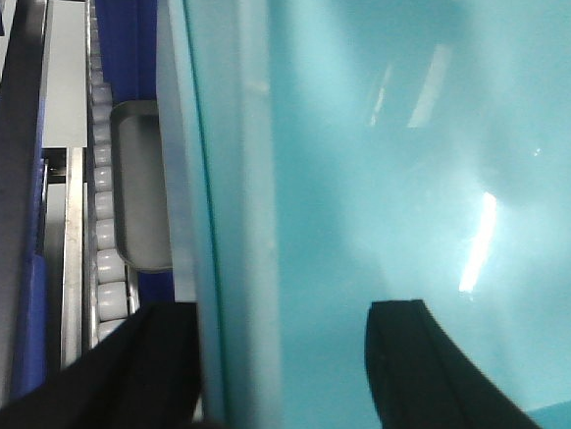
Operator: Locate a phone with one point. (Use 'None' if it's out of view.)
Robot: None
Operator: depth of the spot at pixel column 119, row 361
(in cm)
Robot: 8.4 cm
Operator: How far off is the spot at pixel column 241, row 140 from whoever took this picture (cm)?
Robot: 9.3 cm
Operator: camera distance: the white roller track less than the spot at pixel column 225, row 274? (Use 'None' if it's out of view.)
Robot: No
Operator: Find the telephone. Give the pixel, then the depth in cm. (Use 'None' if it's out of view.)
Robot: None
